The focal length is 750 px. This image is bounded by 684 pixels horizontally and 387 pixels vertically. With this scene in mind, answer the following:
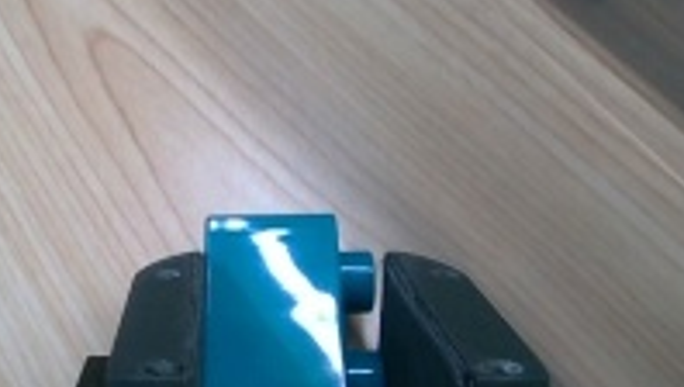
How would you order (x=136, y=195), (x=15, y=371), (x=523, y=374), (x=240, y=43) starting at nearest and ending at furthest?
(x=523, y=374)
(x=15, y=371)
(x=136, y=195)
(x=240, y=43)

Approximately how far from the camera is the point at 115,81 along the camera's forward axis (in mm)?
143

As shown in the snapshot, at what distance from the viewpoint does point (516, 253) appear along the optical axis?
127 mm

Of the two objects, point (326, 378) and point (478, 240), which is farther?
point (478, 240)

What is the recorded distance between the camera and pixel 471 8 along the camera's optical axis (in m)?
0.16

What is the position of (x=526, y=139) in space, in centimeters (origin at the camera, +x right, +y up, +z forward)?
(3.2, 0.9, 14.1)

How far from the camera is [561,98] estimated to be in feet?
0.48

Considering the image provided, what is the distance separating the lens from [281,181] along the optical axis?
0.433 feet

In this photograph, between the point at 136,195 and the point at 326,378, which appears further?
the point at 136,195

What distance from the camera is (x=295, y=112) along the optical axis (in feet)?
0.46

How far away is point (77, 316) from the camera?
114 mm

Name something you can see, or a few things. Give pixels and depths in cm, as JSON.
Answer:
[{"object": "teal toy block", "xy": [274, 333], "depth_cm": 8.7}]

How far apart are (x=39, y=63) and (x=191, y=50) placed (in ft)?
0.10

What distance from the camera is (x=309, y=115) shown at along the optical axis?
14.1 centimetres

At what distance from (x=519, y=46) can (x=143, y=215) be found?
79mm

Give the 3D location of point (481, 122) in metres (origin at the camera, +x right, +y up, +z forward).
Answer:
(0.024, 0.012, 0.142)
